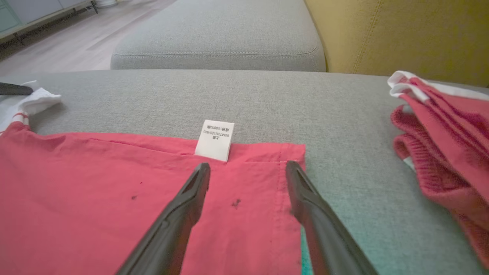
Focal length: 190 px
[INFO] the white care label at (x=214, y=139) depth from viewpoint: 15.3cm.
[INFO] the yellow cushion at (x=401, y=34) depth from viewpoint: 30.7cm.
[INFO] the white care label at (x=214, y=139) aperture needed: 2.7cm.
